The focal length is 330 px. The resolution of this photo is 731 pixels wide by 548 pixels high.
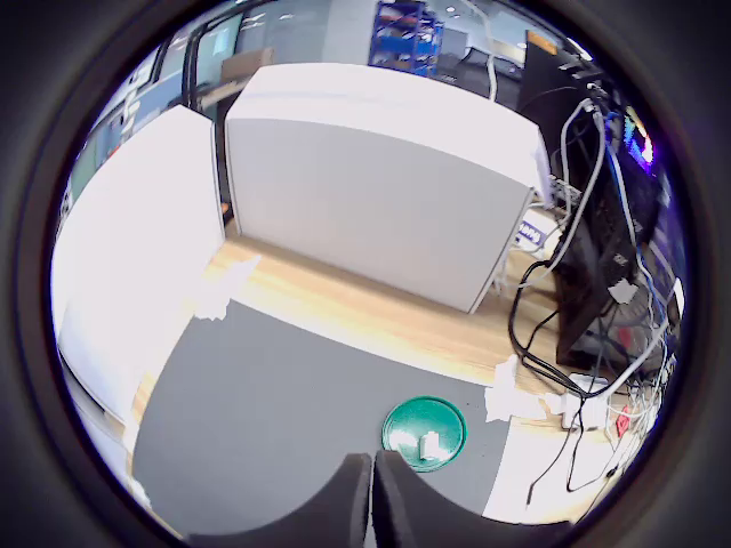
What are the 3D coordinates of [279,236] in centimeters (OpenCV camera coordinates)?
(-11.9, -6.2, 41.6)

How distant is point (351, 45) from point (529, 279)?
4130 millimetres

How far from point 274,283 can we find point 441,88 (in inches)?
12.07

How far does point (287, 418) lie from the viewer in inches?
11.09

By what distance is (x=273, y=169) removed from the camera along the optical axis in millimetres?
330

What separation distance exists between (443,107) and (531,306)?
30.0 centimetres

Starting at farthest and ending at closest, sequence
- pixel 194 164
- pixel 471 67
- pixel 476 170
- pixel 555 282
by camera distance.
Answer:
pixel 471 67, pixel 555 282, pixel 194 164, pixel 476 170

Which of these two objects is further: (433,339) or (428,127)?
(433,339)

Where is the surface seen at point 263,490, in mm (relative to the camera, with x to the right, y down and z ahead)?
(-102, 200, 220)

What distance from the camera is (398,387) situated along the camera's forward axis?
317 mm

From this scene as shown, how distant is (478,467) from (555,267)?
0.345 m

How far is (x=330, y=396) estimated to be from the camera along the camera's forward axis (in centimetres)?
30.4

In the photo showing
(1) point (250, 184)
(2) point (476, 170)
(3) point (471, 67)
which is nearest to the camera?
(2) point (476, 170)

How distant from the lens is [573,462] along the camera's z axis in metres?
0.229

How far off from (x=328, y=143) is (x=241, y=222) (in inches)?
7.97

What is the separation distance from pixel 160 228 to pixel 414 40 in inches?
183.01

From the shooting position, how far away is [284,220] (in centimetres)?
38.7

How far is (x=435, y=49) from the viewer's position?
3301 millimetres

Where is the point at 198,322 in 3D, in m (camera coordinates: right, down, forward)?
(-0.208, 0.048, 0.339)

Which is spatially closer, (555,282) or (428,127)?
(428,127)

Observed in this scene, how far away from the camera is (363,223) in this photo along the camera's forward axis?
0.346m

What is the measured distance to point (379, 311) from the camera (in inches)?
15.00
